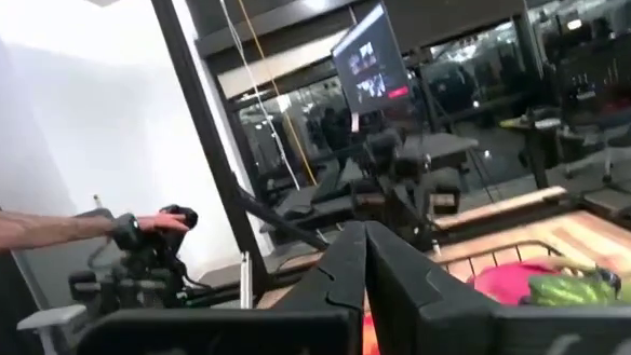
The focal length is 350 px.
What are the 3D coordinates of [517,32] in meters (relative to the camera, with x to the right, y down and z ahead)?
(1.928, -1.386, 3.200)

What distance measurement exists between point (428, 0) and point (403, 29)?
0.35m

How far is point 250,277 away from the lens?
81.1 cm

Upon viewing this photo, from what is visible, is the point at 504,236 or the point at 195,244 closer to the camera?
the point at 504,236

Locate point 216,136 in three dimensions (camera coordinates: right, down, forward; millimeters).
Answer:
(-224, -94, 808)

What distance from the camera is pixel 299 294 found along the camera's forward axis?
0.205 ft

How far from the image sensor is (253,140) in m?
4.07

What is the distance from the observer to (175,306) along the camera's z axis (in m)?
0.90

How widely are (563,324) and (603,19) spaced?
13.957 ft

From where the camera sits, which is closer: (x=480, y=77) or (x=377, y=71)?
(x=377, y=71)

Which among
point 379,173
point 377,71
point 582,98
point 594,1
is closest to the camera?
point 379,173

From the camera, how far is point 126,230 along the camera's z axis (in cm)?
77.1

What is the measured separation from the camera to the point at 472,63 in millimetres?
3337

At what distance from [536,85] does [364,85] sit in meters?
2.76

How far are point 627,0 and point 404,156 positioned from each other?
386.8 centimetres

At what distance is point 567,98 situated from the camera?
211.9cm

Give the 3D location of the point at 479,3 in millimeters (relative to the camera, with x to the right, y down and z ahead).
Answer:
(1553, -1650, 3191)

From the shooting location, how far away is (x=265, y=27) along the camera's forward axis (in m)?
3.62

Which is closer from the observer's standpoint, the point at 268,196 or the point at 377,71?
the point at 377,71

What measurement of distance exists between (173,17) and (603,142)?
12.342 feet

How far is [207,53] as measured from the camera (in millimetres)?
3789

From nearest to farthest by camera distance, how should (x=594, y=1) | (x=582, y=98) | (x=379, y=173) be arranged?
1. (x=379, y=173)
2. (x=582, y=98)
3. (x=594, y=1)

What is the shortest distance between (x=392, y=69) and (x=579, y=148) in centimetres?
299.1
